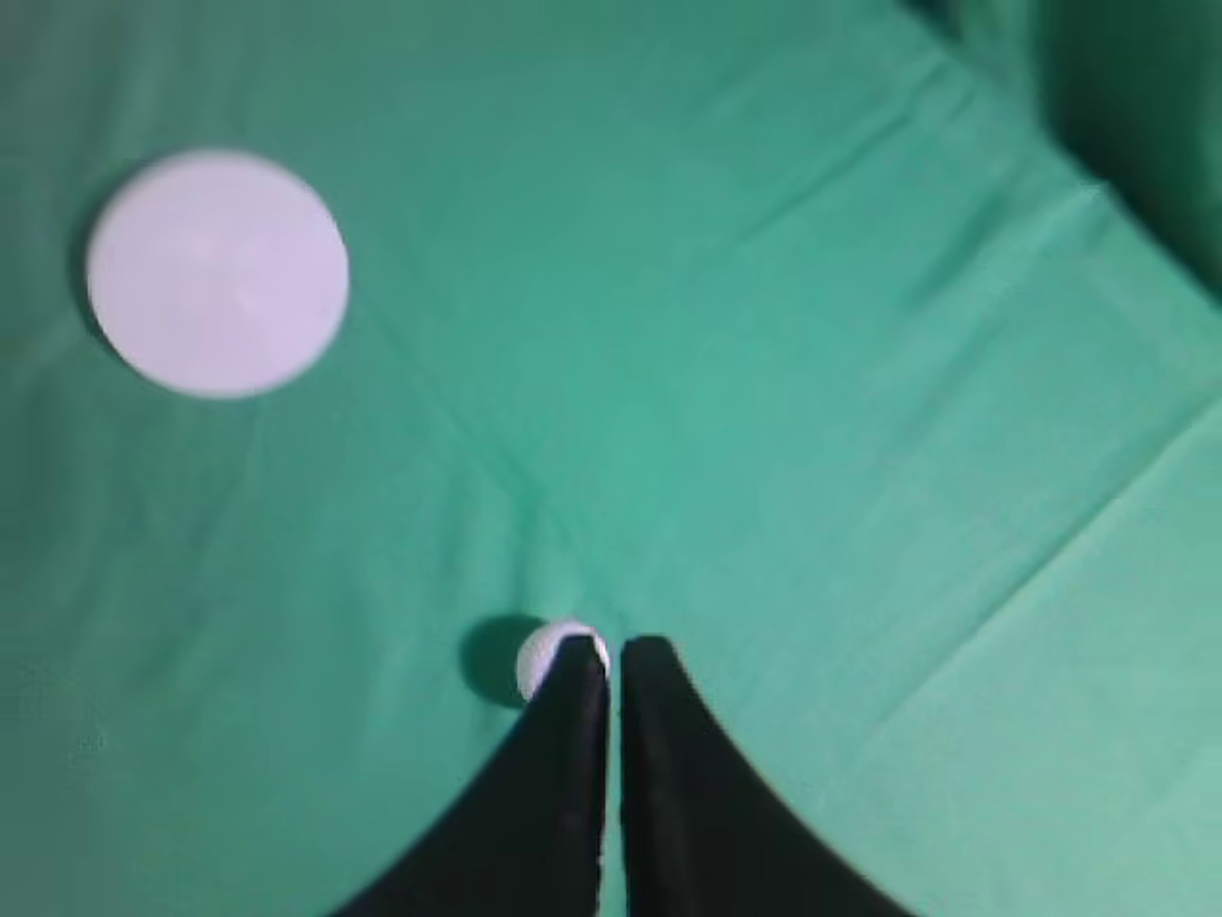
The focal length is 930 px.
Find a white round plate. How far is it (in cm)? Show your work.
Location: (218, 256)
Edge pixels: (86, 274), (348, 274)
Apparent span = 348 − 86 = 262 px
Real span ≈ 12.4 cm
Depth = focal length × real span / apparent span = 930 × 12.4 / 262 = 44.0 cm
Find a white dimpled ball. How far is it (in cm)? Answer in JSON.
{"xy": [527, 669], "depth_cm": 39.4}
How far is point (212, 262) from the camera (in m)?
0.468
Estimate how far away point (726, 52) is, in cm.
55.1
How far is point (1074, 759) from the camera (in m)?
0.429
